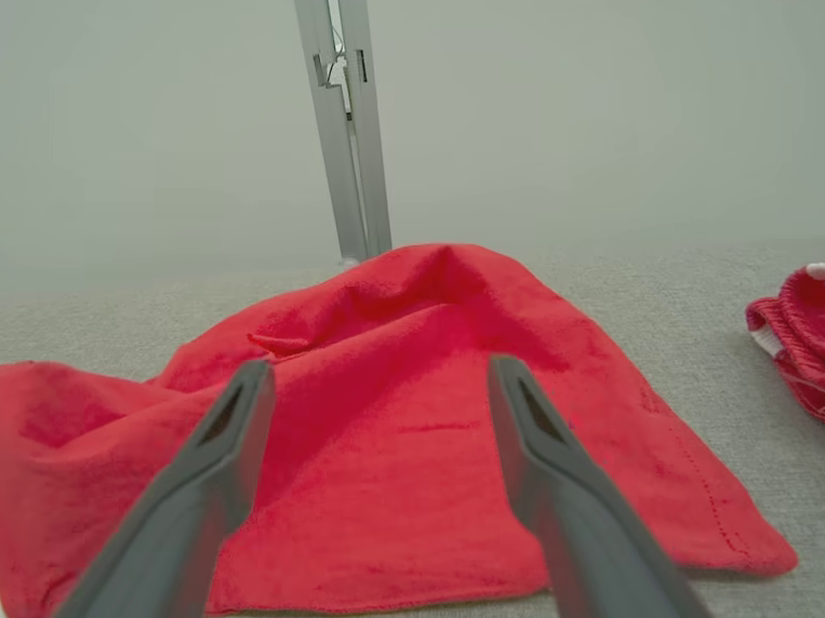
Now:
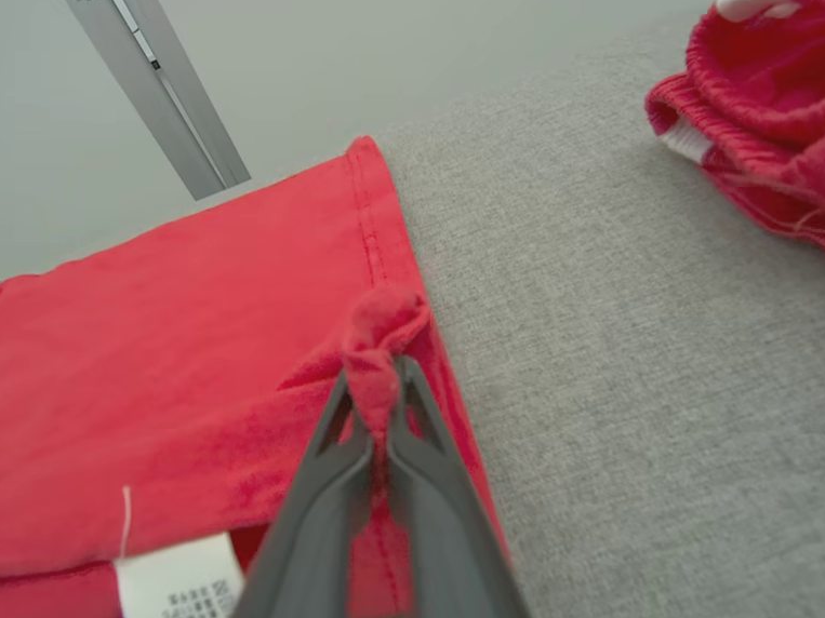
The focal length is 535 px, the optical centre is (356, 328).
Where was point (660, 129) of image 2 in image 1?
[752, 327]
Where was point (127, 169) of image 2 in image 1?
[297, 214]
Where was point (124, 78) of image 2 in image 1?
[325, 149]
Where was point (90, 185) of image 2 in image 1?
[263, 217]
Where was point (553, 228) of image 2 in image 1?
[664, 368]
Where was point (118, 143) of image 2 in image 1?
[299, 193]
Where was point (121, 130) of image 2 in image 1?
[305, 185]
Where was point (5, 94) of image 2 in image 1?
[231, 133]
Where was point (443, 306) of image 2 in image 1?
hidden
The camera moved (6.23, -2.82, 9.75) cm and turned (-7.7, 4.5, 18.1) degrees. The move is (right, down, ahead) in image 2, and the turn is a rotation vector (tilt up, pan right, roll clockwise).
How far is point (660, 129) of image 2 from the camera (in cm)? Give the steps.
In image 1: (752, 327)
Lens distortion: small
Without the rotation = (752, 327) rotated by (7.7, -4.5, -18.1) degrees = (669, 144)
Shift in y = 144 - 129 = 15 px
Pixels from centre = 144 - 328 = -184 px
Depth = (focal length × move down - pixels from centre × move ahead) / shift = (535 × (-2.82) - (-184) × 9.75) / 15 = (-1508.7 - (-1794)) / 15 = 285.3 / 15 = 19.0 cm
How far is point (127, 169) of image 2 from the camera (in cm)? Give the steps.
In image 1: (297, 214)
Lens distortion: small
Without the rotation = (297, 214) rotated by (7.7, -4.5, -18.1) degrees = (206, 168)
Shift in x = 206 - 127 = 79 px
Pixels from centre = 206 - 356 = -150 px
Depth = (focal length × move right - pixels from centre × move ahead) / shift = (535 × 6.23 - (-150) × 9.75) / 79 = (3333.05 - (-1462.5)) / 79 = 4795.55 / 79 = 60.7 cm
